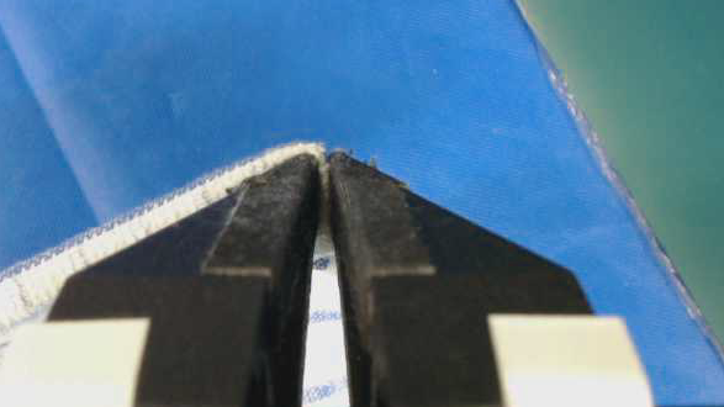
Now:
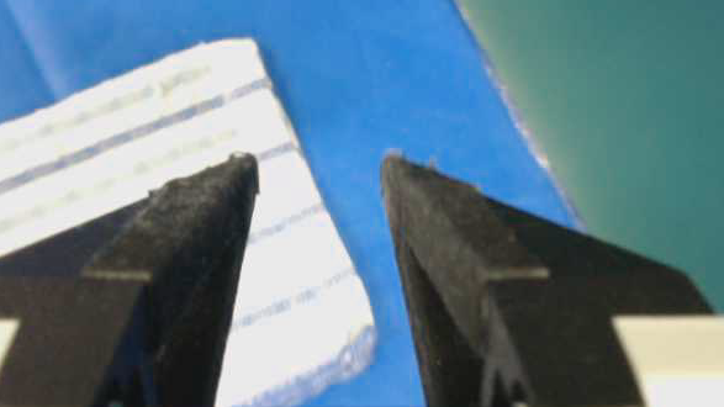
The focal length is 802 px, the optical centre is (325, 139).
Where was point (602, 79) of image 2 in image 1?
[684, 79]
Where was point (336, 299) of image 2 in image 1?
hidden
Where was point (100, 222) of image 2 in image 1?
on the gripper
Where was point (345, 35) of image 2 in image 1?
[385, 38]
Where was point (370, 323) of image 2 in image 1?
hidden
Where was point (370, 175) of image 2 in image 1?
hidden
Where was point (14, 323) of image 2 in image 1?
on the gripper
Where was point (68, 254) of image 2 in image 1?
on the gripper
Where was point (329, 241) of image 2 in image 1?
hidden
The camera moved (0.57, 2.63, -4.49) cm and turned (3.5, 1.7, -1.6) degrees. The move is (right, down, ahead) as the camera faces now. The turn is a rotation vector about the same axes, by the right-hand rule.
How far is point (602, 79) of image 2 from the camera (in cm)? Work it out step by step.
Same point in image 1: (684, 79)
Lens distortion: small
Without the rotation = (684, 79) rotated by (-3.5, -1.7, 1.6) degrees = (656, 138)
Disparity in y = 138 − 79 = 59 px
Pixels from centre = 138 − 139 = -1 px
Depth = (focal length × move down − pixels from centre × move ahead) / disparity = (802 × 2.63 − (-1) × (-4.49)) / 59 = (2109.26 − 4.49) / 59 = 2104.77 / 59 = 35.7 cm
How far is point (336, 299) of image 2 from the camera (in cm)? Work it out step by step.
Same point in image 1: hidden, so can't triangulate
Depth ≈ 30.9 cm
